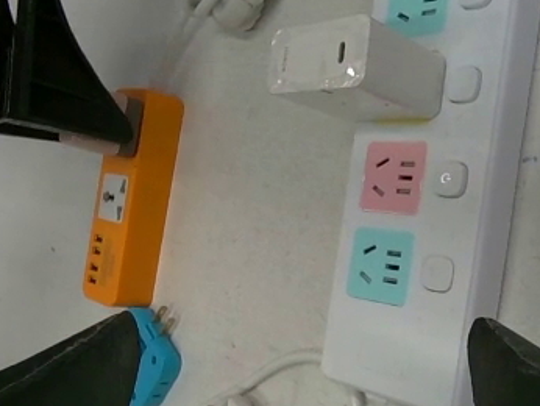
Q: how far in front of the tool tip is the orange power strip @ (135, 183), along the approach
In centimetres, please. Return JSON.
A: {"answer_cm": 23}
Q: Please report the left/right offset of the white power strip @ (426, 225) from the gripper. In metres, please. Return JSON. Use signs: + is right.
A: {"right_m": 0.05}
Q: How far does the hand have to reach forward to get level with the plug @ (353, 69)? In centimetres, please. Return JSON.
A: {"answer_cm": 12}
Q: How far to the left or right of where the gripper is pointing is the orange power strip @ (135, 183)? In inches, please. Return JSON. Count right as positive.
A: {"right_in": -5}
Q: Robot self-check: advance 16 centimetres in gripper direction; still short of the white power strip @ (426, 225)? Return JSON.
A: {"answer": false}
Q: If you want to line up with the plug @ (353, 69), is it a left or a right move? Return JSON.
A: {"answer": "right"}
